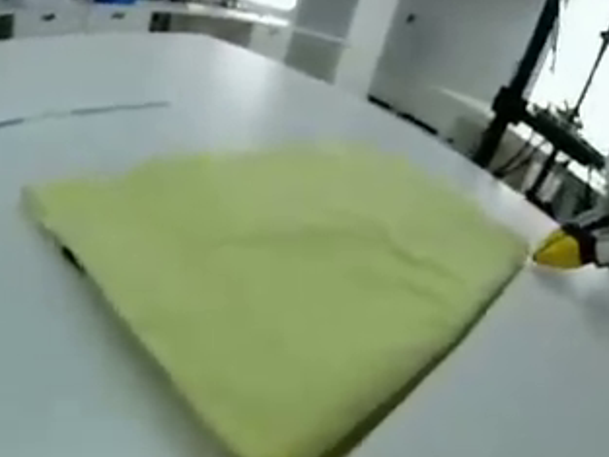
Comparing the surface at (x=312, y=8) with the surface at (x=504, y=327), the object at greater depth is the surface at (x=312, y=8).
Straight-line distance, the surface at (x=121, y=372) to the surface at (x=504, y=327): 0.243 metres.
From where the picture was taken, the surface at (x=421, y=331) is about 0.211 metres away.
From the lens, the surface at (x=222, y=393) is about 0.138 metres away.
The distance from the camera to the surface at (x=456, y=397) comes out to 0.187 metres.
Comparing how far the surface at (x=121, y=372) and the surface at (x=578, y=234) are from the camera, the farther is the surface at (x=578, y=234).
